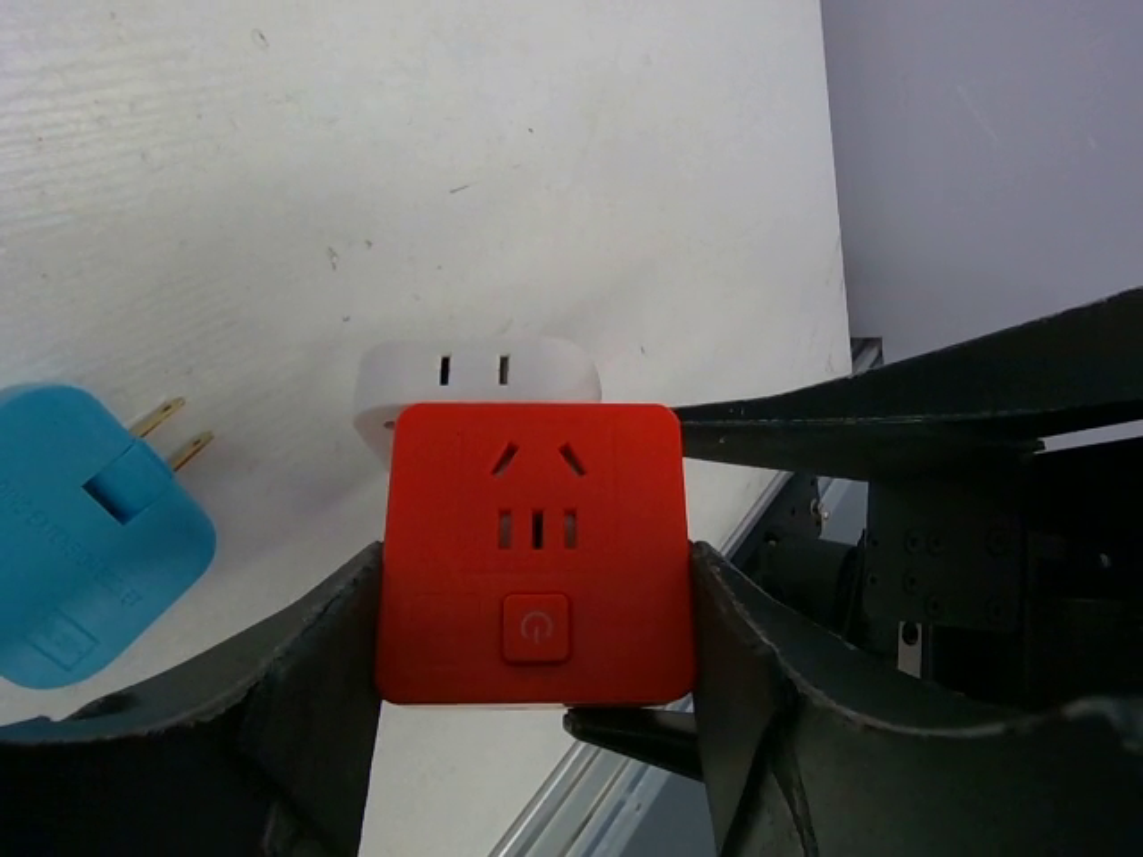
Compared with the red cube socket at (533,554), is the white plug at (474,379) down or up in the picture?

Up

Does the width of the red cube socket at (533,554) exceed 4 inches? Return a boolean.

False

